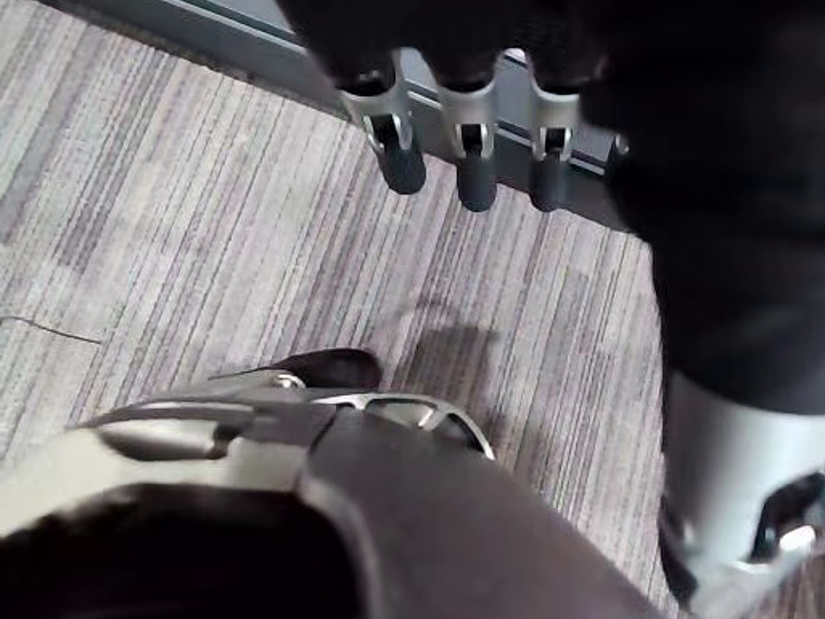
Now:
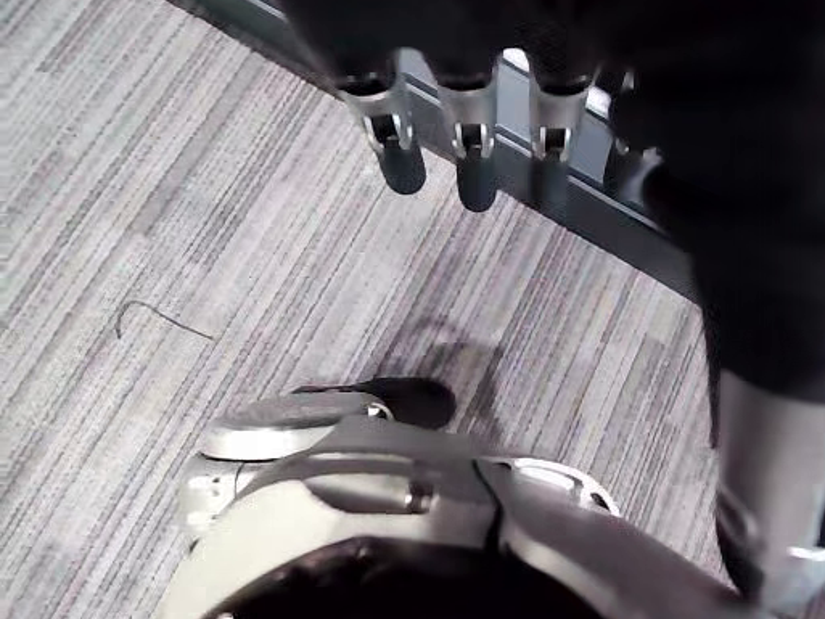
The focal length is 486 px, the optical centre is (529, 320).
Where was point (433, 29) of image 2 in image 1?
on the gripper
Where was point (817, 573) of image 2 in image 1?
moved
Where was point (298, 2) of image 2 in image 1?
on the gripper
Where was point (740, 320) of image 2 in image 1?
on the gripper
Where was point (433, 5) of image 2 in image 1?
on the gripper
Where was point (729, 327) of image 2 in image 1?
on the gripper
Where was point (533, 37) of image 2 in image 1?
on the gripper
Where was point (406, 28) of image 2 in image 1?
on the gripper
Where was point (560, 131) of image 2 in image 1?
on the gripper
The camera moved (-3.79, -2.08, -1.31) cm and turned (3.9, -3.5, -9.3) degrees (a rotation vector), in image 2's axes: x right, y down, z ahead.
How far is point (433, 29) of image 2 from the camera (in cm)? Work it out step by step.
In image 1: it moves with the camera, so can't triangulate
Estimated depth: about 7.5 cm
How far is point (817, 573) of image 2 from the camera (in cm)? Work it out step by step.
In image 1: it moved, so can't triangulate
Estimated depth: about 7.1 cm
